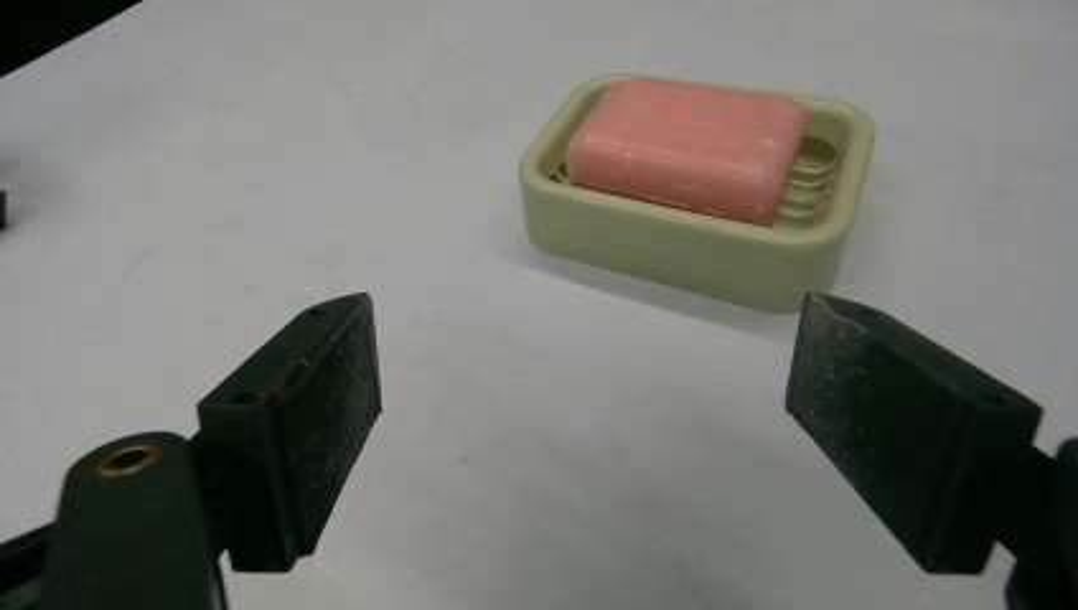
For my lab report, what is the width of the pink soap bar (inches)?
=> 2.8
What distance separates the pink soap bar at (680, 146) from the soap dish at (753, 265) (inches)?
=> 1.9
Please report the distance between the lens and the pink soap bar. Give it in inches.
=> 7.5
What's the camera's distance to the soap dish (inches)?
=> 7.3
